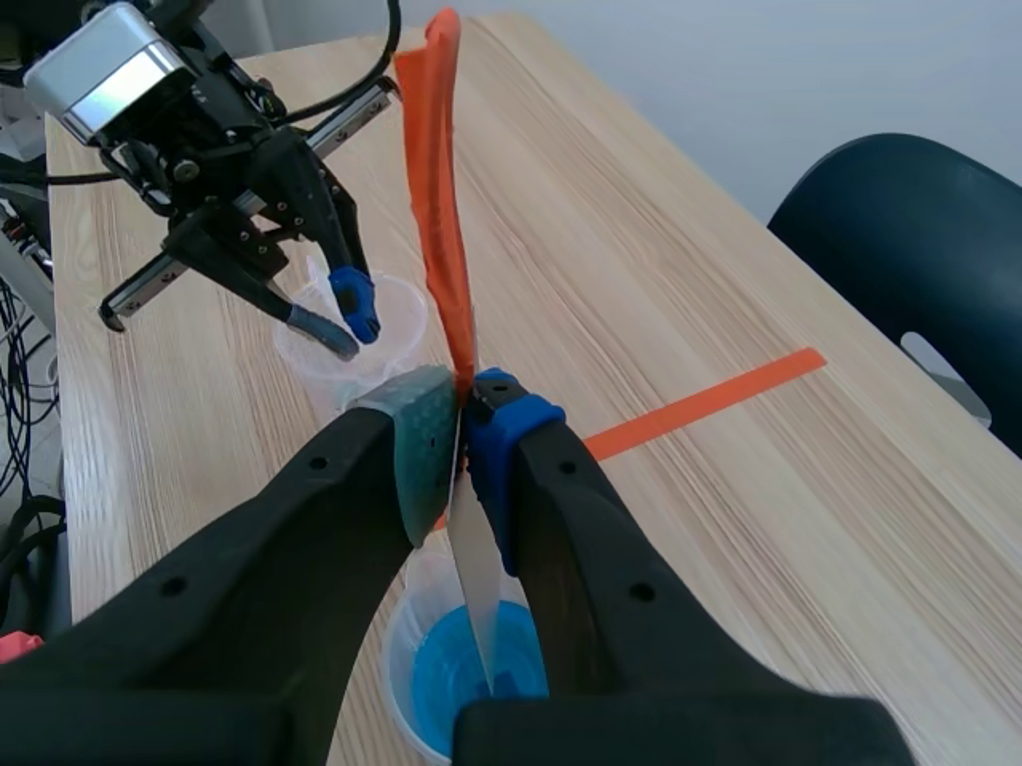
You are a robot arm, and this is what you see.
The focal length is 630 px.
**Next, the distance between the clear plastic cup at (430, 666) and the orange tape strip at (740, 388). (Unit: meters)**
0.295 m

